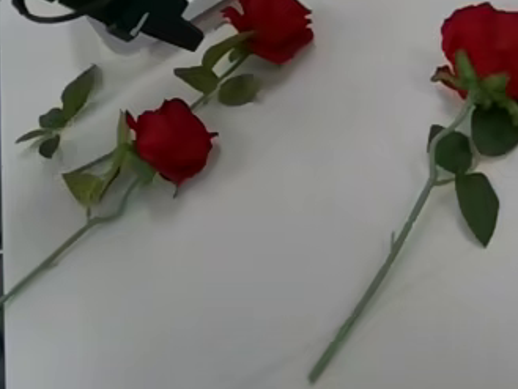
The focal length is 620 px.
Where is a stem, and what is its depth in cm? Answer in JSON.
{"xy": [466, 109], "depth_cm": 47.5}
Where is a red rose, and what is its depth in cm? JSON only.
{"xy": [277, 25], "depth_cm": 61.1}
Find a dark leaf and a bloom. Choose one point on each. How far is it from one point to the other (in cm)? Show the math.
Dark leaf: at (476, 200), depth ≈ 44.0 cm
Bloom: at (515, 46), depth ≈ 45.5 cm
Difference in the image plane ≈ 11.7 cm
Depth difference = 45.5 - 44.0 = 1.5 cm
Straight-line distance = sqrt(difference in the image plane^2 + depth difference^2) = sqrt(11.7^2 + 1.5^2) = 11.8 cm
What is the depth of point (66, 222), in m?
0.625
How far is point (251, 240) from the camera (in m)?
0.513
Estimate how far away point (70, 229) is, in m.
0.616
